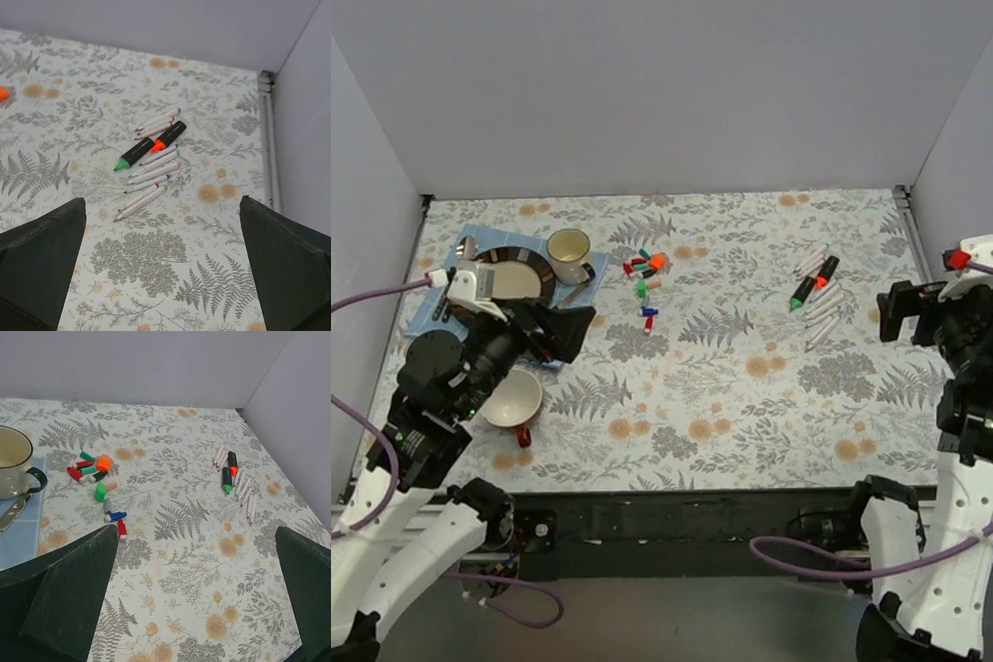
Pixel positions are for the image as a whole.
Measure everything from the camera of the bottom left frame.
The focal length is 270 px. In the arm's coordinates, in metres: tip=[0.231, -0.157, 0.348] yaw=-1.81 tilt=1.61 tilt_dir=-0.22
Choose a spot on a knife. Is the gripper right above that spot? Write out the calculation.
Knife: pixel (4, 520)
Where the gripper would land: (91, 655)
Offset right in the picture ≈ -0.180 m
Offset up in the picture ≈ 0.168 m
Picture right, in the arm's axes = (cos(yaw), sin(yaw)) = (cos(-1.81), sin(-1.81)) = (-0.237, -0.972)
Picture up, in the arm's axes = (-sin(yaw), cos(yaw)) = (0.972, -0.237)
Move = offset right × picture right + offset up × picture up = -0.180 × (-0.237, -0.972) + 0.168 × (0.972, -0.237) = (0.206, 0.135) m
Goal = tip + move = (0.231, -0.157) + (0.206, 0.135) = (0.437, -0.022) m
Distance to move = √(0.206² + 0.135²) = 0.246 m
Lined up (within 0.02 m)? 0.246 ≥ 0.02, so no
